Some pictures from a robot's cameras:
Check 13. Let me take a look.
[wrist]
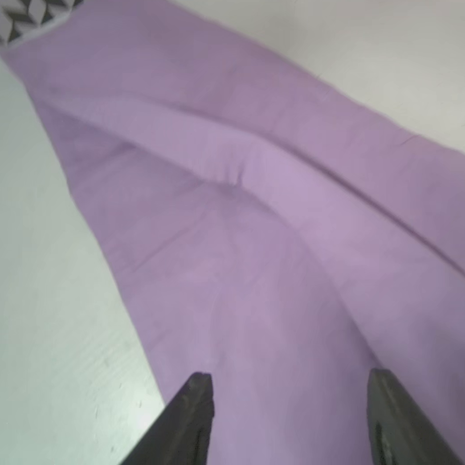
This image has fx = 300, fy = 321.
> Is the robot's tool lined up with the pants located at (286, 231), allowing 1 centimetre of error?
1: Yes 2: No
2
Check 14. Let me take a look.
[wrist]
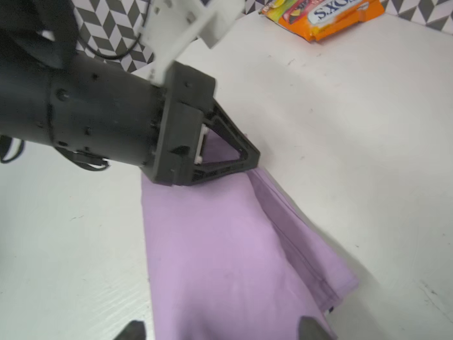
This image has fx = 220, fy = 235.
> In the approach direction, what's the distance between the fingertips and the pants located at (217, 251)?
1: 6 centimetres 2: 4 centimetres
1
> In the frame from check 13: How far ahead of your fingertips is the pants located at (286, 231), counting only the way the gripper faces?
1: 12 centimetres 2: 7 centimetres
1
